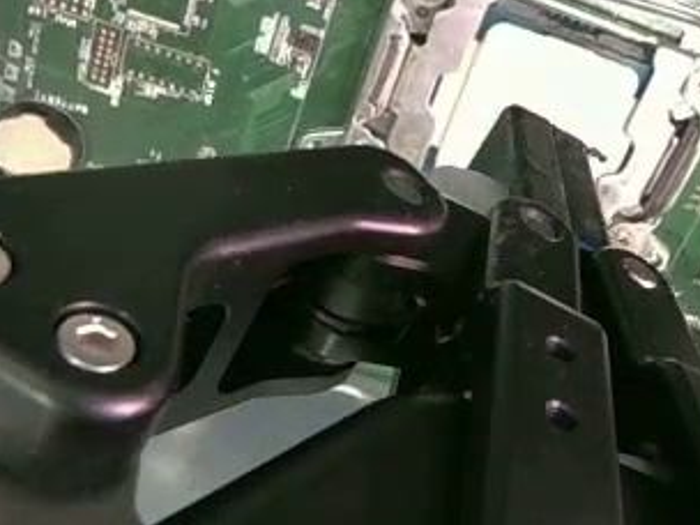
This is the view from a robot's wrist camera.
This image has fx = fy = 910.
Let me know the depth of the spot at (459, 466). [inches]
3.2 in
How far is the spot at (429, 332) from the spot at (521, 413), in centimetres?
3.5 cm
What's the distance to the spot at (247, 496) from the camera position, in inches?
2.8 in
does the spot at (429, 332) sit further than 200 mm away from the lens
no
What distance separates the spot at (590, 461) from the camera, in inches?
3.1 in
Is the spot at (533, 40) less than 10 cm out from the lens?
no
